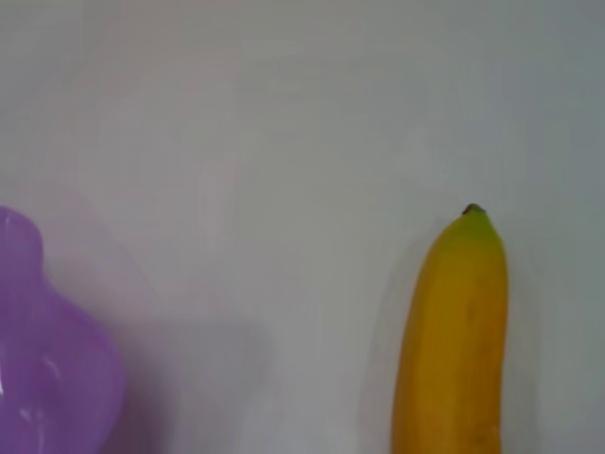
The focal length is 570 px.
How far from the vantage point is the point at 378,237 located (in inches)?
10.08

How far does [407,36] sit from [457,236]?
0.470ft

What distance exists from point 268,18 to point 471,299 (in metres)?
0.209

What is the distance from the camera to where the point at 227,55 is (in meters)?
0.317

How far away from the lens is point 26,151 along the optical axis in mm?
294

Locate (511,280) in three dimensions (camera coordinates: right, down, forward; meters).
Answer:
(0.085, 0.022, 0.242)

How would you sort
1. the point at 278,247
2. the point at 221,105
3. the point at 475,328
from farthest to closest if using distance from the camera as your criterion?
the point at 221,105 > the point at 278,247 > the point at 475,328

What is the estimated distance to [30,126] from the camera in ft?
0.992

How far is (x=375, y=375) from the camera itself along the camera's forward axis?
227 mm

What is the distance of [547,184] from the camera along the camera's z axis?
263 mm

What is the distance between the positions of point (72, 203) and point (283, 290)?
0.373 ft

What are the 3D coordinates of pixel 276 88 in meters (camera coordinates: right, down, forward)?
(-0.017, -0.074, 0.303)

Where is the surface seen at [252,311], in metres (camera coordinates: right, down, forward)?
(-0.024, 0.035, 0.243)

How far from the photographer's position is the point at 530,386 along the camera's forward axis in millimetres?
221

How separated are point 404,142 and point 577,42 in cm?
11.2

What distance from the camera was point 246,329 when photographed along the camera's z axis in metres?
0.240

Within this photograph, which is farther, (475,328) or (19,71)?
(19,71)

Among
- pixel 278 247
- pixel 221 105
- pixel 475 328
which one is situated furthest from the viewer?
pixel 221 105

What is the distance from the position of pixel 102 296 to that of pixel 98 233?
0.033 metres

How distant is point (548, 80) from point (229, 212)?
174mm

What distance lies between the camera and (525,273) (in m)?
0.243

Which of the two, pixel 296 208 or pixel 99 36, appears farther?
pixel 99 36

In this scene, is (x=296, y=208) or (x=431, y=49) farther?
(x=431, y=49)
